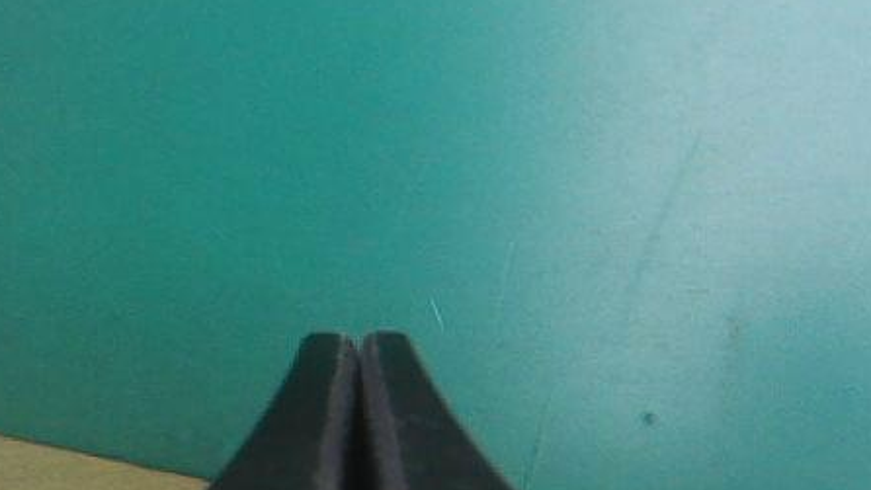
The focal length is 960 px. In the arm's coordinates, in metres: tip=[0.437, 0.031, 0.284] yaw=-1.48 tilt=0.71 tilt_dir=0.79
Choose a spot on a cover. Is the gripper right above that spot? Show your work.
Cover: pixel (309, 20)
Going straight down, the gripper lands at: (664, 355)
Error right in the picture ≈ -0.129 m
Error up in the picture ≈ 0.123 m
Picture right, in the arm's axes = (cos(yaw), sin(yaw)) = (cos(-1.48), sin(-1.48)) = (0.091, -0.996)
Picture up, in the arm's axes = (-sin(yaw), cos(yaw)) = (0.996, 0.091)
Move = error right · picture right + error up · picture up = -0.129 · (0.091, -0.996) + 0.123 · (0.996, 0.091) = (0.111, 0.140) m
Goal = tip + move = (0.437, 0.031) + (0.111, 0.140) = (0.548, 0.171) m
Distance to move = √(0.111² + 0.140²) = 0.179 m
Lined up (within 0.02 m)? 0.179 ≥ 0.02, so no
